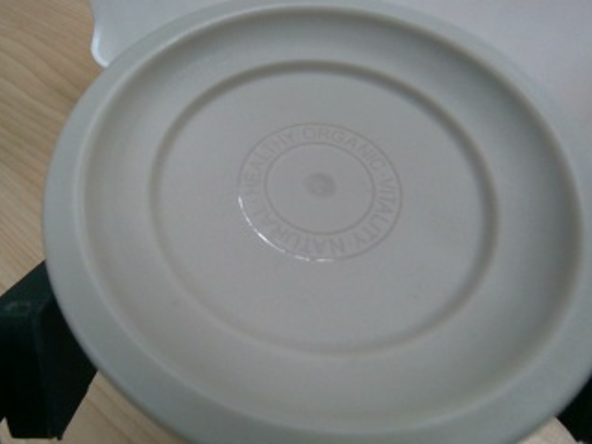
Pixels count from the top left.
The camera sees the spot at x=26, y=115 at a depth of 0.237m.
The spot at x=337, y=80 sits 0.090m from the camera.
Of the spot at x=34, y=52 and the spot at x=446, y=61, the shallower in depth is the spot at x=446, y=61.
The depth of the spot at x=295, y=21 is 0.089m.
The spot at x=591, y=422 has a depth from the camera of 0.074m.
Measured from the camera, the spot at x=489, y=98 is 0.086m away.
